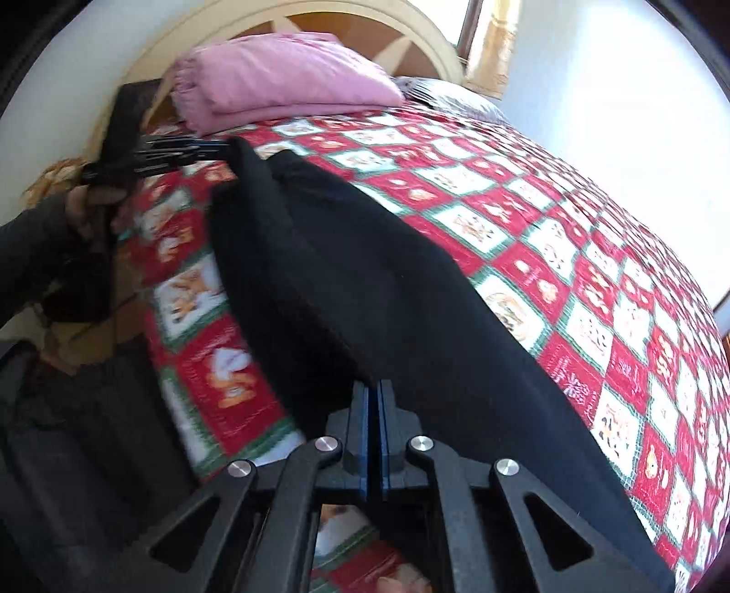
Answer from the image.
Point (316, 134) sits 17.0in from the camera.
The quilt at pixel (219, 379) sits 7.0in from the camera.
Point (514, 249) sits 11.8in from the camera.
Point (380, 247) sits 8.5in from the camera.
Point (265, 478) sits 2.5in from the camera.
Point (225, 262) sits 8.9in from the camera.
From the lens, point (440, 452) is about 2.8in away.
